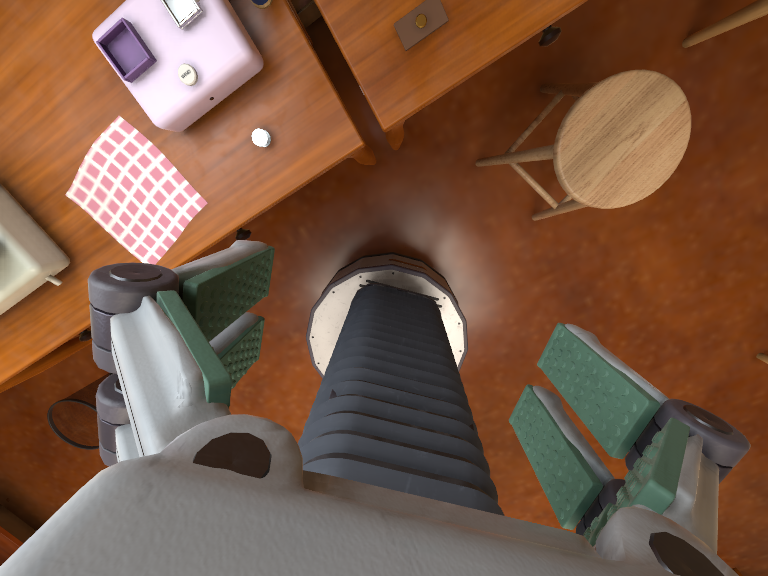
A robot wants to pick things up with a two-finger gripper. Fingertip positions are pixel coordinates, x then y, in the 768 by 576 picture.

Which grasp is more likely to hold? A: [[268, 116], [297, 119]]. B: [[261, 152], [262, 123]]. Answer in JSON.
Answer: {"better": "B", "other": "misses"}

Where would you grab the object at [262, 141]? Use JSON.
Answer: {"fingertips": [[260, 154], [264, 122]]}

